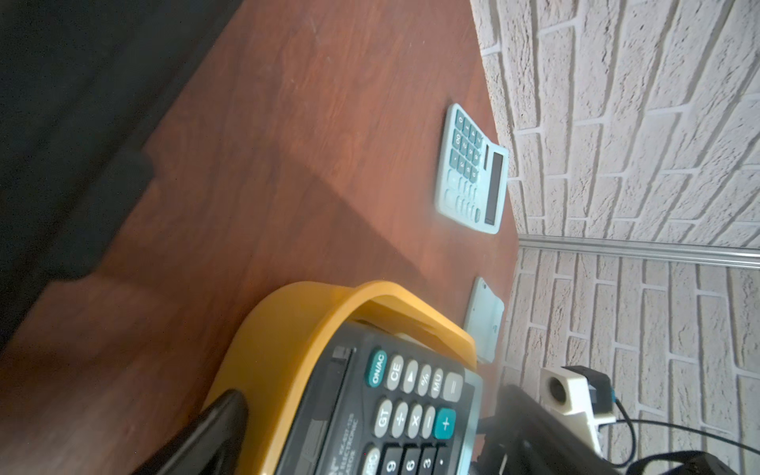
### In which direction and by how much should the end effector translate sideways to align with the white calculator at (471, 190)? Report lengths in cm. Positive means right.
12.4

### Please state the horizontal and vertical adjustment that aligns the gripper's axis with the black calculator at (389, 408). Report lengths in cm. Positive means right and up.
[0.8, -4.2]

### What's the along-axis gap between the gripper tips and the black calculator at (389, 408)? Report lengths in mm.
23

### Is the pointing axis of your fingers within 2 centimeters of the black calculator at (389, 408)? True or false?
false

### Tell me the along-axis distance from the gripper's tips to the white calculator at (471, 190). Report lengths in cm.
27.1

